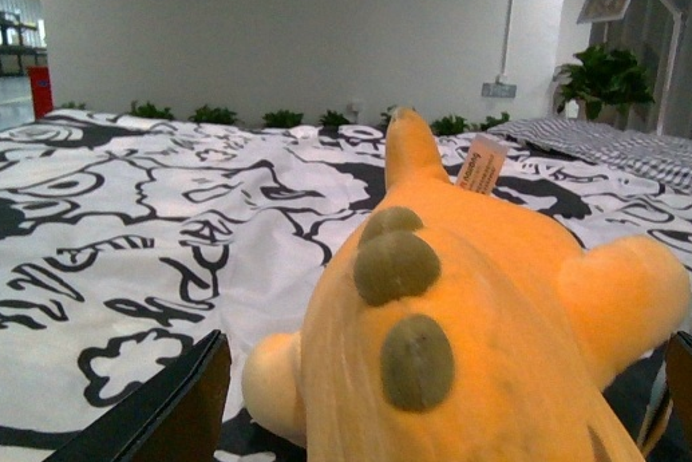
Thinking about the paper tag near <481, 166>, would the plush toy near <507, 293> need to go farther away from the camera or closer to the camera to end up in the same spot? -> farther
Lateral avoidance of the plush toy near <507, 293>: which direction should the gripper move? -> left
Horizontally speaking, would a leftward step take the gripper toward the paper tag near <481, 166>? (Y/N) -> N
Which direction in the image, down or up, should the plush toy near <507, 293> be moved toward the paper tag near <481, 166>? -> up
